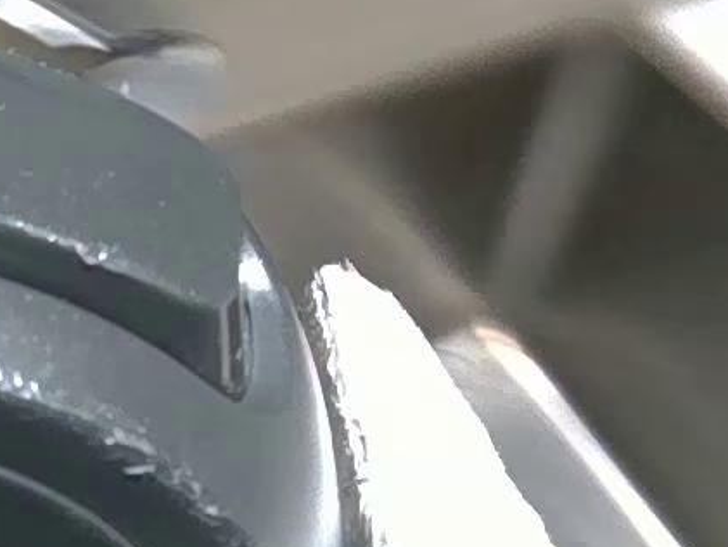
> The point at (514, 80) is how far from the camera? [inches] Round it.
21 inches.
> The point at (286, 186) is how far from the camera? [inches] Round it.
19 inches.
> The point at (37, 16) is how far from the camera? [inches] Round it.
15 inches.
